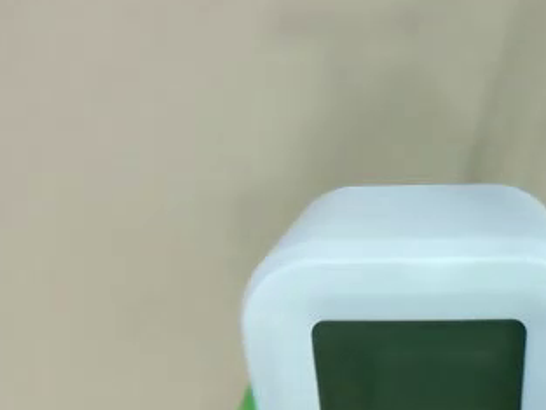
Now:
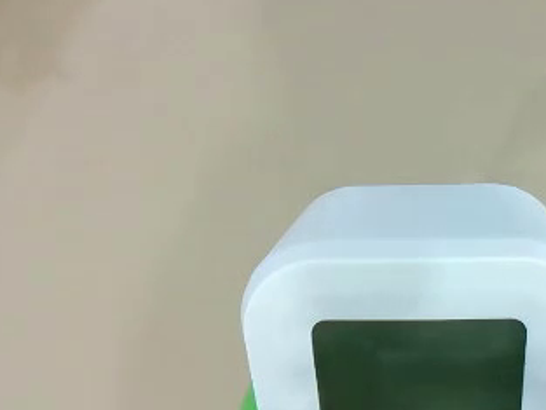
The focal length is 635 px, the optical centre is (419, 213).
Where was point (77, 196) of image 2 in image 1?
out of view
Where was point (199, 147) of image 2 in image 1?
[132, 40]
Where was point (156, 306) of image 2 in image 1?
[127, 260]
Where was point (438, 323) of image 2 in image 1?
moved
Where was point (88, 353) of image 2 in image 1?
[63, 339]
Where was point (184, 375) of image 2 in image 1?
[185, 336]
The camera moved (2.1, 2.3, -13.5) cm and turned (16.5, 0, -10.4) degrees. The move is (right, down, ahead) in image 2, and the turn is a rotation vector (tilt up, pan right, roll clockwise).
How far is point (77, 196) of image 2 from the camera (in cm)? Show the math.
Match in image 1: out of view, so can't triangulate
Depth ≈ 46.5 cm
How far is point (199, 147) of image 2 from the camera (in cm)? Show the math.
Match in image 1: (132, 40)
Lens distortion: too large to triangulate
Depth ≈ 49.0 cm
